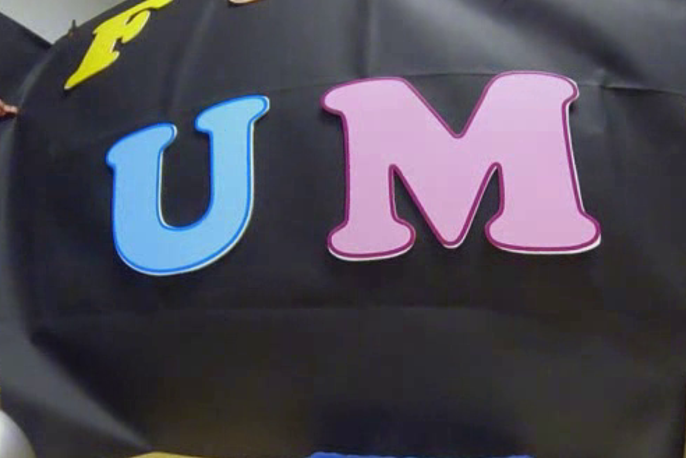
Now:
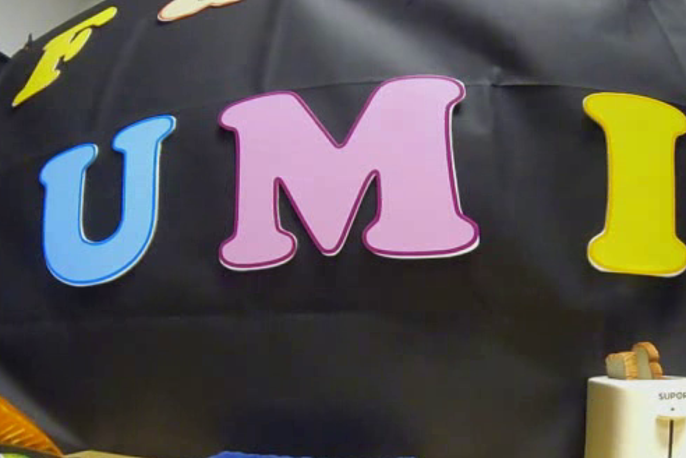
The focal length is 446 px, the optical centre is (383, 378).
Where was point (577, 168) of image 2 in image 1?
[685, 172]
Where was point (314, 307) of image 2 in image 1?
[427, 301]
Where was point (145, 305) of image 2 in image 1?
[237, 296]
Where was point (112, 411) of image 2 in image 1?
[191, 408]
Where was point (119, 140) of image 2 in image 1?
[202, 120]
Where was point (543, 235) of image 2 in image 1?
[655, 235]
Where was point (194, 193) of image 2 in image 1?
[294, 178]
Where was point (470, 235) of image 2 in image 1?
[592, 232]
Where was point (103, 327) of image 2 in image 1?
[186, 320]
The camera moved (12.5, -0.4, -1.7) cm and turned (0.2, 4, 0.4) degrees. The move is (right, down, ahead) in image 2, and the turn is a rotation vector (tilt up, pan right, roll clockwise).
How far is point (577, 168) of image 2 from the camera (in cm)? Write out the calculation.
Same point in image 1: (685, 172)
Lens distortion: too large to triangulate
Depth ≈ 51.2 cm
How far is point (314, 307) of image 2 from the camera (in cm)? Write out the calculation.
Same point in image 1: (427, 301)
Lens distortion: too large to triangulate
Depth ≈ 64.0 cm
